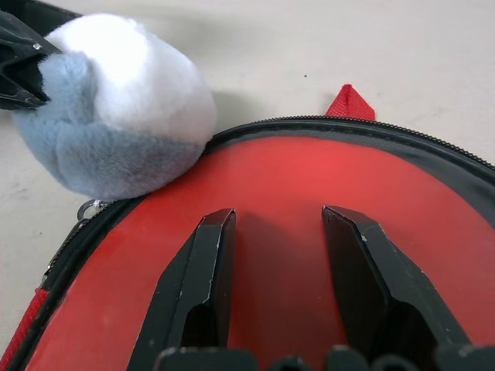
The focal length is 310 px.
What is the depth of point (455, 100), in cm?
14.7
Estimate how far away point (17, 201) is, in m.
0.145
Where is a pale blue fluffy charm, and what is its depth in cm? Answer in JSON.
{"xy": [126, 121], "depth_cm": 9.5}
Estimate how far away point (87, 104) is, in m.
0.091
